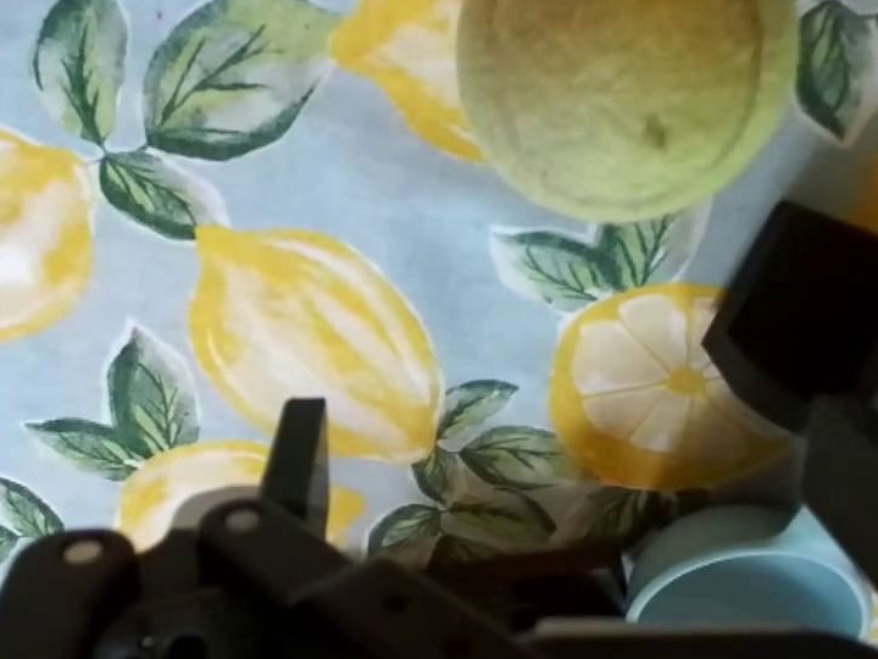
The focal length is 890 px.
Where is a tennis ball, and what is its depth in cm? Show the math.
Position in the image: (628, 40)
Opposite edges: (459, 91), (792, 5)
Size in the image = √((792 − 459)² + (91 − 5)²) = 344 px
Actual size ≈ 6.3 cm
Distance = focal length × actual size / size in the image = 890 × 6.3 / 344 = 16.3 cm
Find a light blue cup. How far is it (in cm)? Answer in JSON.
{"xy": [743, 569], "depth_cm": 27.9}
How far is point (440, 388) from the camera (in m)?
0.27
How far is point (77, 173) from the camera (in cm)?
24.3
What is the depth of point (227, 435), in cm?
28.7
